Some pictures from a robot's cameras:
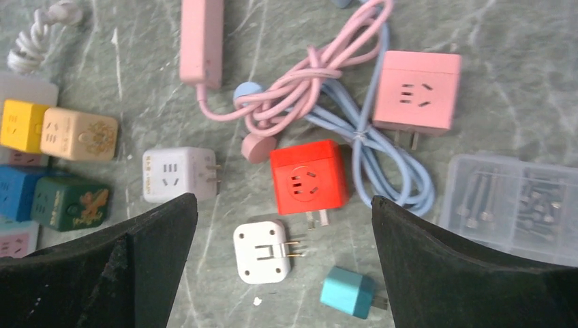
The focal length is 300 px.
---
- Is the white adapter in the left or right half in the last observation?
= left
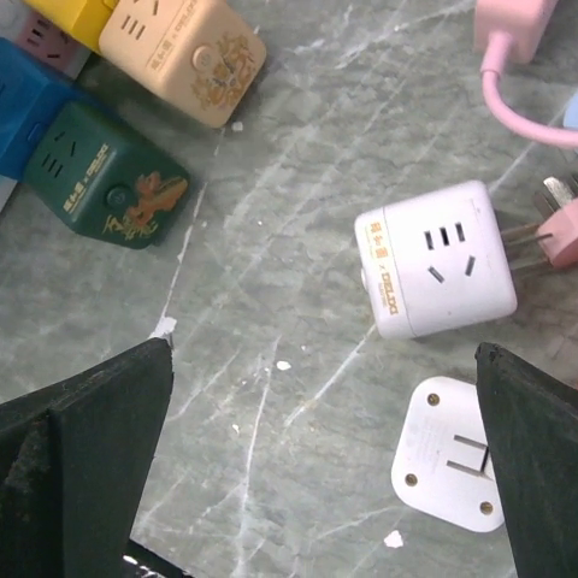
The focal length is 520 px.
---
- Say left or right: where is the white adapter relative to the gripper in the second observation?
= right
